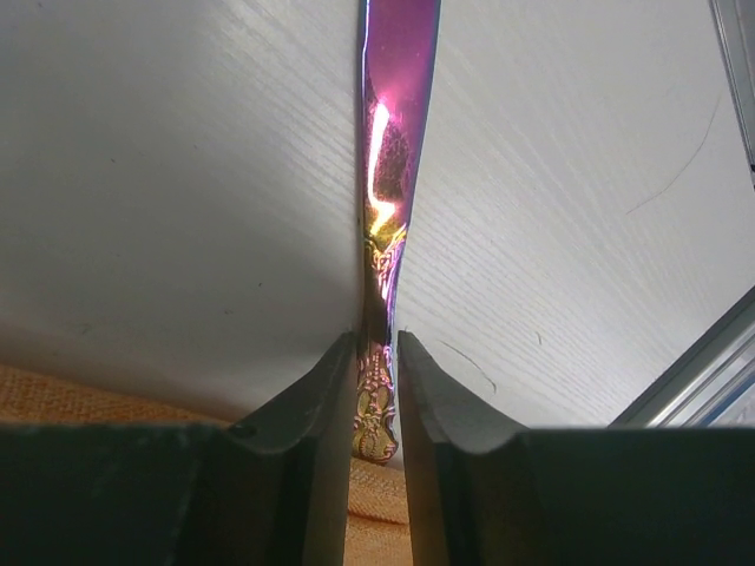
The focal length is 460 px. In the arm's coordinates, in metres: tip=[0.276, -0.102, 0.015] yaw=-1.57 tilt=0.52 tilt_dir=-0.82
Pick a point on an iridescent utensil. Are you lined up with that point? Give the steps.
Iridescent utensil: pixel (399, 26)
Where the gripper would land: (374, 343)
Offset right in the picture ≈ 0.006 m
Offset up in the picture ≈ 0.090 m
Picture right, in the arm's axes = (cos(yaw), sin(yaw)) = (cos(-1.57), sin(-1.57)) = (0.001, -1.000)
Picture up, in the arm's axes = (-sin(yaw), cos(yaw)) = (1.000, 0.001)
Move = offset right · picture right + offset up · picture up = 0.006 · (0.001, -1.000) + 0.090 · (1.000, 0.001) = (0.090, -0.006) m
New position = tip + move = (0.276, -0.102) + (0.090, -0.006) = (0.366, -0.108) m
Length of the move = √(0.090² + (-0.006)²) = 0.090 m
Lined up (within 0.02 m)? 0.090 ≥ 0.02, so no
